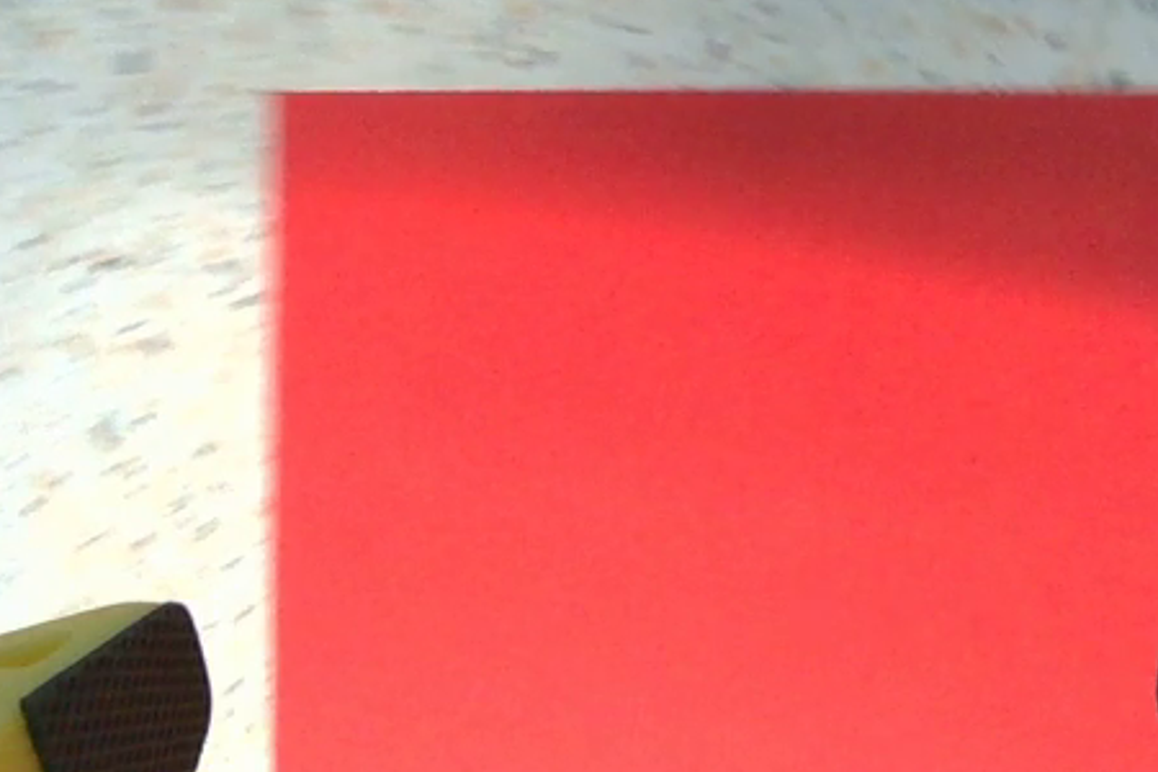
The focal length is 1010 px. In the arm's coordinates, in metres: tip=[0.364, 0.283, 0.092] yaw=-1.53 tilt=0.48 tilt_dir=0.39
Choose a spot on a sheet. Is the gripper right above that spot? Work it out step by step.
Sheet: at (850, 477)
Spot straight below the gripper: (766, 479)
Error right in the image ≈ 0.014 m
Error up in the image ≈ 0.000 m
Image right, in the arm's axes = (cos(yaw), sin(yaw)) = (cos(-1.53), sin(-1.53)) = (0.041, -0.999)
Image up, in the arm's axes = (-sin(yaw), cos(yaw)) = (0.999, 0.041)
Move = error right * image right + error up * image up = 0.014 * (0.041, -0.999) + 0.000 * (0.999, 0.041) = (0.001, -0.014) m
New position = tip + move = (0.364, 0.283) + (0.001, -0.014) = (0.365, 0.269) m
Length of the move = sqrt(0.001^2 + (-0.014)^2) = 0.014 m
Lined up (within 0.02 m)? 0.014 < 0.02, so yes
